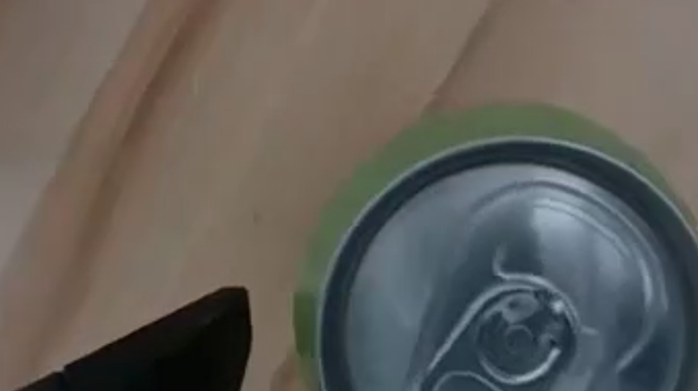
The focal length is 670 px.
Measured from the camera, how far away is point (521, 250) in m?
0.094

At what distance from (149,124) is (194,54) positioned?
0.026 metres

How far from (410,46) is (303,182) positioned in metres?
0.054

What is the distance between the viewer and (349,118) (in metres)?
0.210

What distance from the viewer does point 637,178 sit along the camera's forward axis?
3.53 inches

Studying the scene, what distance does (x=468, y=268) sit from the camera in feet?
0.313

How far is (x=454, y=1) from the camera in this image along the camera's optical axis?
0.205m

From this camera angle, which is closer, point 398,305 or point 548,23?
point 398,305

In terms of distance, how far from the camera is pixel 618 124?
0.202 m

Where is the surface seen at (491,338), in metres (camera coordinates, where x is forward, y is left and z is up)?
(0.095, -0.021, -0.021)

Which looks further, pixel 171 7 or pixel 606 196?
pixel 171 7

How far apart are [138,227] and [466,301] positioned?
14.6cm

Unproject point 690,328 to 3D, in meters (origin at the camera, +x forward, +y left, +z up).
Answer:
(0.093, -0.050, -0.020)

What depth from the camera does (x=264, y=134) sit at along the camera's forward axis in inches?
8.35

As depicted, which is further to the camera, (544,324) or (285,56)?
(285,56)

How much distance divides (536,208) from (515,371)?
0.024 metres

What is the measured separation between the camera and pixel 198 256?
21.5cm

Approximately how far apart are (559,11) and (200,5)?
0.111 meters

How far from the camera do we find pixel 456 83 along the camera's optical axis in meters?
0.206

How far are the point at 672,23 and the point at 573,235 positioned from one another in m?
0.139

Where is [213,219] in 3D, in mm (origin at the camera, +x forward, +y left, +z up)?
(214, 42, -8)
